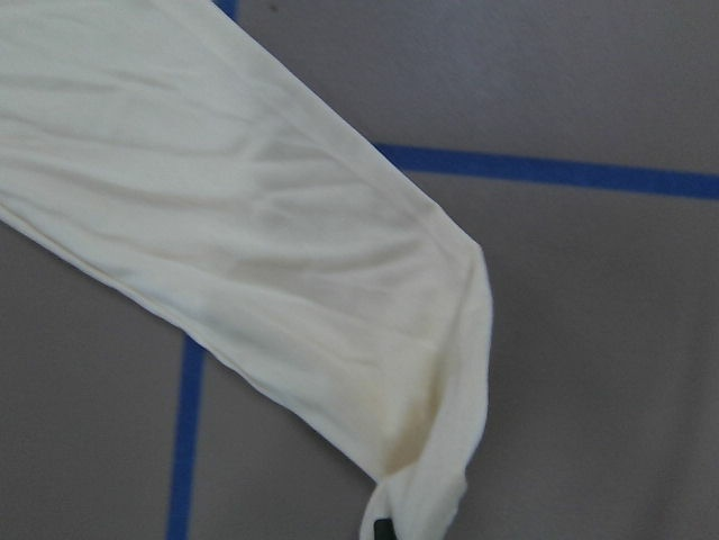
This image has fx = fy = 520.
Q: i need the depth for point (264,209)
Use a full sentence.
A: Along the camera's viewing axis, point (264,209) is 21.9 cm out.
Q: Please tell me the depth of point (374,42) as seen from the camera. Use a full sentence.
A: Looking through the camera, point (374,42) is about 21.8 cm away.
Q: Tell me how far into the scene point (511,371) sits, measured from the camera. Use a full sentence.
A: Point (511,371) is at a depth of 21.7 cm.
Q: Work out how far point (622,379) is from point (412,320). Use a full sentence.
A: Going straight from point (622,379) to point (412,320) covers 9.0 cm.
